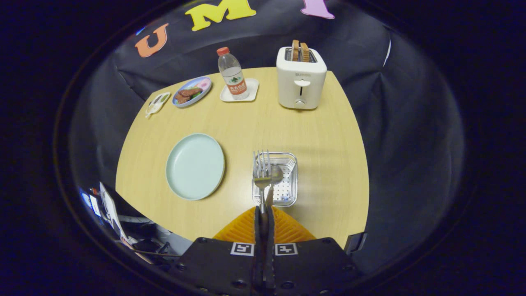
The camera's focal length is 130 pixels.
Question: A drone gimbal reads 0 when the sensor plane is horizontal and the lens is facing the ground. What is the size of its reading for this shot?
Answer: 24°

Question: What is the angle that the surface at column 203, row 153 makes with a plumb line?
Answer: 87°

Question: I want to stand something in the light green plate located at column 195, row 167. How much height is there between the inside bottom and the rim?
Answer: 0.021 meters

